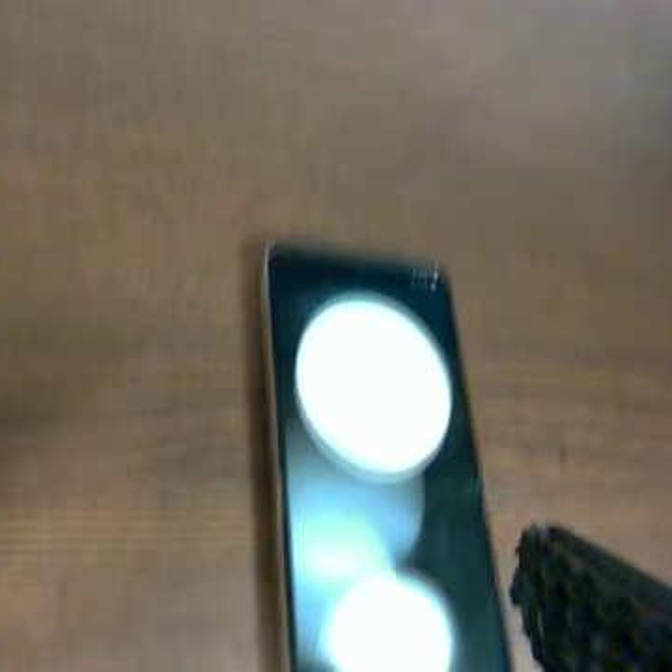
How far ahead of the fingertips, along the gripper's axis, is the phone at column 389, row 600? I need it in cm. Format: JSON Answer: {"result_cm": 5.0}
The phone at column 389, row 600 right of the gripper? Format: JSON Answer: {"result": true}
